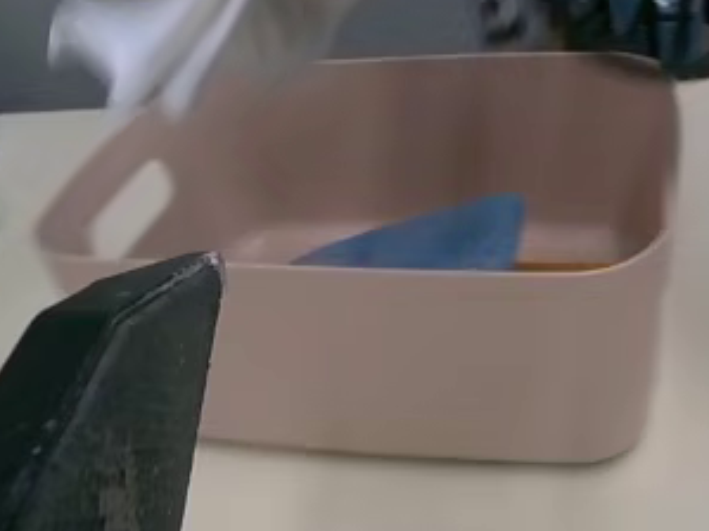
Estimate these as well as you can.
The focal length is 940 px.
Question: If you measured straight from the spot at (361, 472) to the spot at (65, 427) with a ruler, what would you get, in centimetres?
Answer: 30.1 cm

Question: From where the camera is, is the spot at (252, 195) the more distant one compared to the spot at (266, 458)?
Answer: Yep

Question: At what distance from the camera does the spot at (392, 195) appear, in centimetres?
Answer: 46.5 cm

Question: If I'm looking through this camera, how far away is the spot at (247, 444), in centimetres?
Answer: 38.0 cm

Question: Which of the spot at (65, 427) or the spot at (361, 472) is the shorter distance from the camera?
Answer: The spot at (65, 427)

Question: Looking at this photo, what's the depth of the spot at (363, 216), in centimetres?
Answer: 47.6 cm

